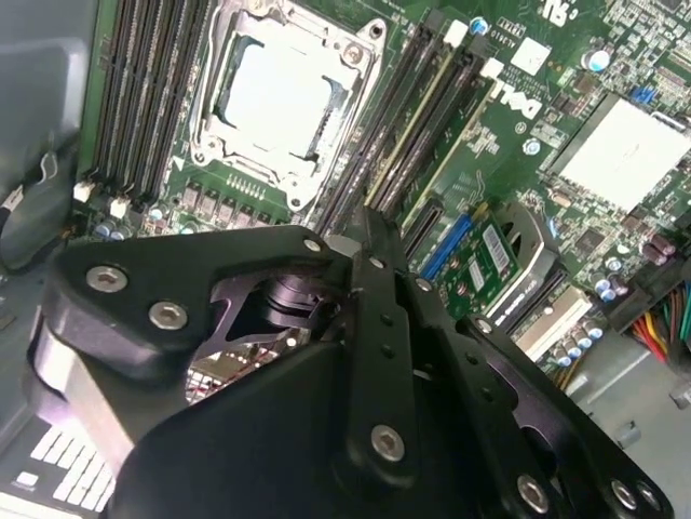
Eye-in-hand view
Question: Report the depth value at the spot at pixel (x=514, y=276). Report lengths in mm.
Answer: 170 millimetres

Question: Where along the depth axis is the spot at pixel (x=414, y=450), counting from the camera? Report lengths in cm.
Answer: 6.4 centimetres

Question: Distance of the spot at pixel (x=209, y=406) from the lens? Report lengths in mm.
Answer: 64 millimetres

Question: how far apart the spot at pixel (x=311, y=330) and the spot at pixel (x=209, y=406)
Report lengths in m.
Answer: 0.049 metres

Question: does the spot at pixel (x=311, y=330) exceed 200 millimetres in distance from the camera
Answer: no

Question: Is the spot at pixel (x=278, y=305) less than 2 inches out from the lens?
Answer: no

